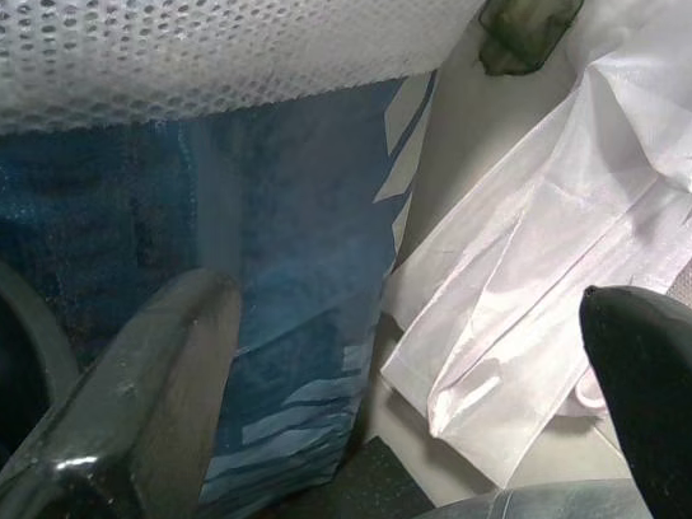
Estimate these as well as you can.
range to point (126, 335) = 7.2 cm
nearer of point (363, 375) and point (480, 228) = point (480, 228)
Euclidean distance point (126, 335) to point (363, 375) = 59.1 cm
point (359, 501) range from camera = 77.4 cm
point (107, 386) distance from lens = 6.4 cm
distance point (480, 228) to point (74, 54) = 37.8 cm
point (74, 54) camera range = 21.7 cm
